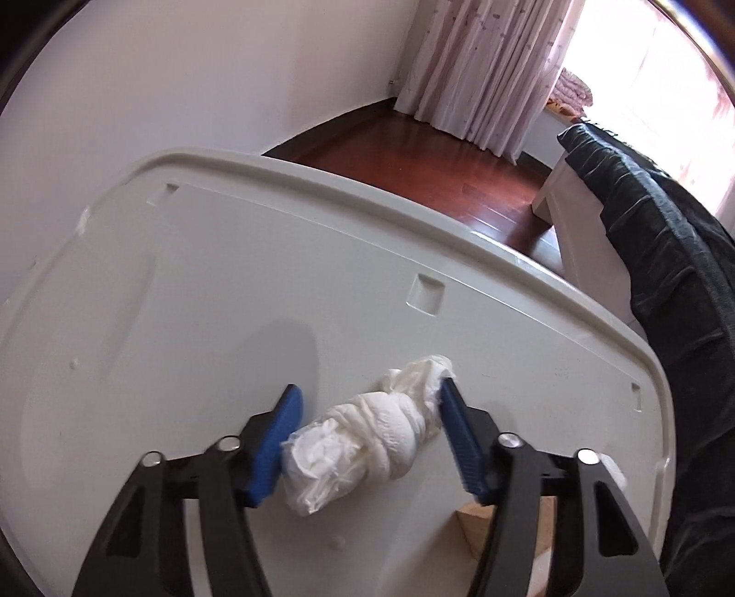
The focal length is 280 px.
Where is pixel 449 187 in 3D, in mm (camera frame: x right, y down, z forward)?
(313, -520, 1004)

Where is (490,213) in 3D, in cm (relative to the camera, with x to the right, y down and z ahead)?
(46.0, -40.2, 96.5)

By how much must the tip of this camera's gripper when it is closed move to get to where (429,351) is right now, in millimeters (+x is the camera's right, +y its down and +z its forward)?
(31, -19, 20)

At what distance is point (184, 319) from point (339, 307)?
8.6 cm

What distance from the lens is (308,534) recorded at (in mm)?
91

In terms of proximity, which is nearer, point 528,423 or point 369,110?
point 528,423

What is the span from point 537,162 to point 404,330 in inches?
75.65

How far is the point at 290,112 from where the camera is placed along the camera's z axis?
69.1cm

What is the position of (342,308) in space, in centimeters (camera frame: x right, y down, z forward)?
(-1.5, -0.5, 15.1)

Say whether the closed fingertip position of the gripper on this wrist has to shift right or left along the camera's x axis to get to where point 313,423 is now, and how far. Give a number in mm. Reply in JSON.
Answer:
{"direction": "left", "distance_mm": 21}

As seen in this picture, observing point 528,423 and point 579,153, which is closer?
point 528,423

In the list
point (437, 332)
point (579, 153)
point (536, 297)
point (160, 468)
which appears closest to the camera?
point (160, 468)

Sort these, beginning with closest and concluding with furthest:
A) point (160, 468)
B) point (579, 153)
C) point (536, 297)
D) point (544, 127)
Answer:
point (160, 468), point (536, 297), point (579, 153), point (544, 127)

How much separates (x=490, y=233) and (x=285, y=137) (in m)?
0.77

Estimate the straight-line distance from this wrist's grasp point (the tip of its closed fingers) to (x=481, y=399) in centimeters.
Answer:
6.0

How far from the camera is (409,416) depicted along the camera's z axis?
3.82 inches

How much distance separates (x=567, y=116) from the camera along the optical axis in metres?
1.05

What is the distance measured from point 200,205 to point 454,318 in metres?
0.20

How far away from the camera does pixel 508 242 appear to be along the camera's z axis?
89.3 centimetres

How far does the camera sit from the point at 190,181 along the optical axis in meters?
0.18

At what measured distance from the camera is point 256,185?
193mm

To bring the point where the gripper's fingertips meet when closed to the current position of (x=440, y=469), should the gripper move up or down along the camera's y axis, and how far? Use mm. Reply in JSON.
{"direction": "down", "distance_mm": 35}

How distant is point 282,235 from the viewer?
0.17 meters

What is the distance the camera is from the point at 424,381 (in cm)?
10.8

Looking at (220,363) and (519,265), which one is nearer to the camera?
(220,363)

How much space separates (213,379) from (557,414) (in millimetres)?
197

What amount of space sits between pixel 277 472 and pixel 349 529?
49 mm
